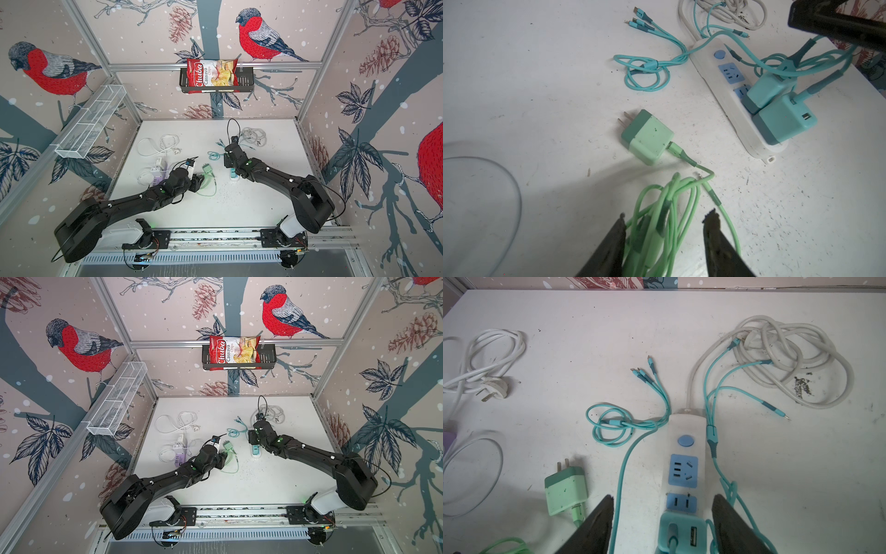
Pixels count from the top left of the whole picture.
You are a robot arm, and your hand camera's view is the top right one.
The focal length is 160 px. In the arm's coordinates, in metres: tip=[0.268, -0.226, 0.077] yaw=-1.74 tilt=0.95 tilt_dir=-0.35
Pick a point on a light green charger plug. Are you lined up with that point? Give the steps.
Light green charger plug: pixel (647, 137)
Where the gripper would land, going straight down: (661, 225)
Error right in the image: about -0.004 m
Error up in the image: about 0.072 m
Image right, in the arm's axes = (cos(yaw), sin(yaw)) = (cos(-1.74), sin(-1.74)) = (-0.168, -0.986)
Image up, in the arm's axes = (-sin(yaw), cos(yaw)) = (0.986, -0.168)
Move = error right * image right + error up * image up = -0.004 * (-0.168, -0.986) + 0.072 * (0.986, -0.168) = (0.072, -0.008) m
Goal = tip + move = (0.268, -0.226) + (0.072, -0.008) = (0.340, -0.234) m
Length of the move = sqrt(0.072^2 + (-0.008)^2) = 0.072 m
Lined up (within 0.02 m)? 0.072 >= 0.02, so no
